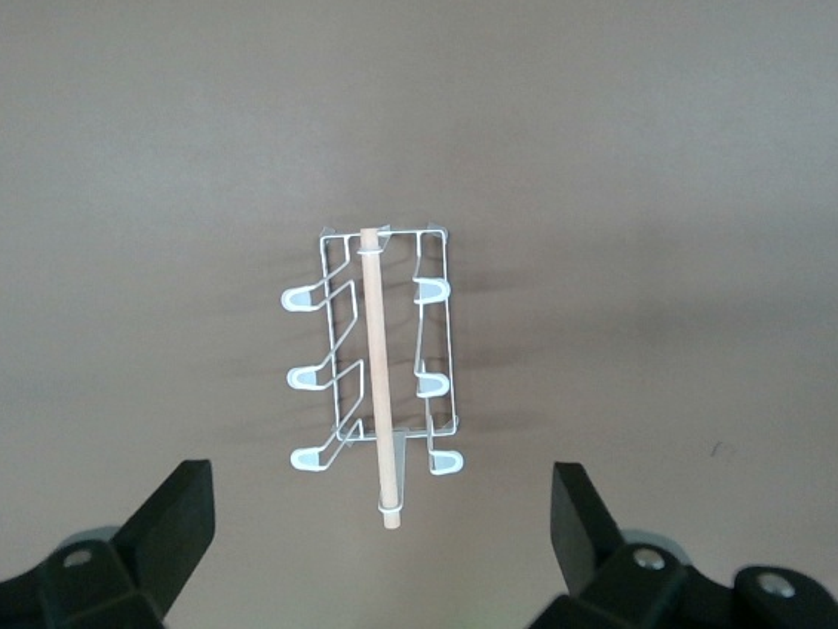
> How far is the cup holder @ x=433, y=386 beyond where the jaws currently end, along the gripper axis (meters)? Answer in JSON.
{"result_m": 0.305}
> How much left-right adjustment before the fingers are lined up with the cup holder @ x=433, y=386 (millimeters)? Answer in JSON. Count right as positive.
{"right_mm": 22}
